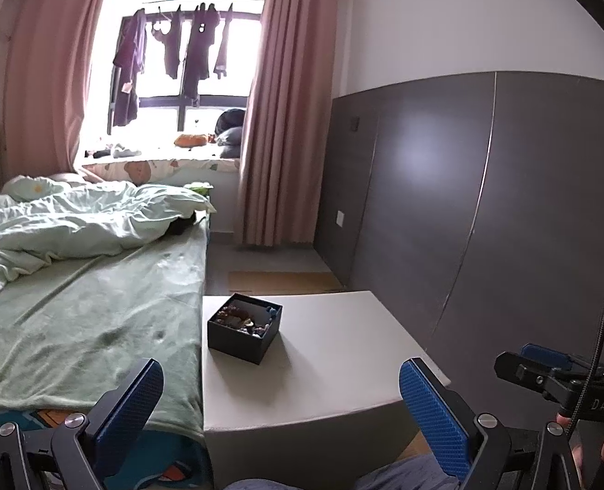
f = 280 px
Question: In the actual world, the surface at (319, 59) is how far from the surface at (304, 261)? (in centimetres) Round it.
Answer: around 142 cm

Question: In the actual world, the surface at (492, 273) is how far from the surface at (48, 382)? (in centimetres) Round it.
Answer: around 106 cm

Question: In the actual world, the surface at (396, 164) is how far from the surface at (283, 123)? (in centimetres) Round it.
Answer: around 87 cm

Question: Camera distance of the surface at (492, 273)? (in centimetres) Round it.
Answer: around 69 cm

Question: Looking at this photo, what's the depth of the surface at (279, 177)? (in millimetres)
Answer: around 1853 mm

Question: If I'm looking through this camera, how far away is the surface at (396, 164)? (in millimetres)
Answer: around 1181 mm

